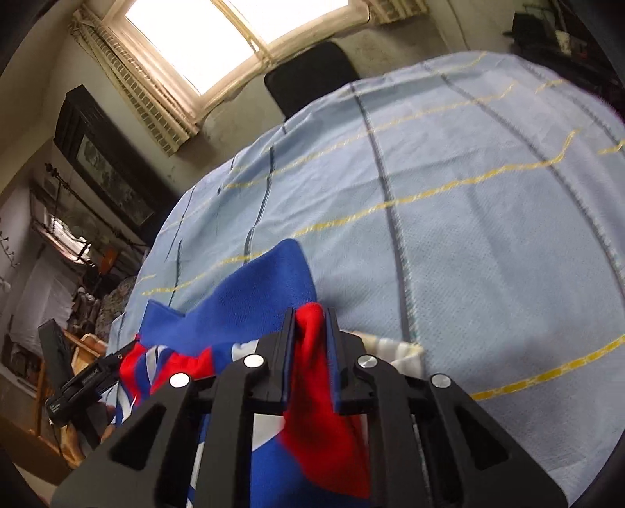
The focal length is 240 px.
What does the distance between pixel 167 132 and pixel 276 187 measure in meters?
1.164

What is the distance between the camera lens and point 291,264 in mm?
160

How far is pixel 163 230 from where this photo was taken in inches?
21.50

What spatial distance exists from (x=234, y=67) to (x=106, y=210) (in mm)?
1581

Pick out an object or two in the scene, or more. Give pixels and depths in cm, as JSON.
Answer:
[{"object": "striped sheet", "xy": [469, 235], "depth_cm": 13.4}, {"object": "jacket", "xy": [249, 297], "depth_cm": 16.3}]

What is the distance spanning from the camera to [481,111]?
0.189 meters

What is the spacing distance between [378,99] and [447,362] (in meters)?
0.381

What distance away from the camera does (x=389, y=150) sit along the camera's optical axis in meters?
0.235

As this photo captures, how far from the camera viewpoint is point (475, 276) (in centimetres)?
11.9

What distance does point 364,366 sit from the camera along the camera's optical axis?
75 millimetres

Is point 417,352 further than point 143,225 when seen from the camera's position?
No

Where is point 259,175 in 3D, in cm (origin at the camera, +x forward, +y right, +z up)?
(35.8, -7.9, 12.6)

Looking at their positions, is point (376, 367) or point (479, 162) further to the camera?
point (479, 162)

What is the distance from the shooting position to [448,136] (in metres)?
0.197

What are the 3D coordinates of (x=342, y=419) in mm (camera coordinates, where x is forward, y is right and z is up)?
(88, 14, -72)

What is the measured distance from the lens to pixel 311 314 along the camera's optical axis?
0.388ft

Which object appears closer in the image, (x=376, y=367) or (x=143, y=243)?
(x=376, y=367)

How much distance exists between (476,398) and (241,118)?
141.8 cm
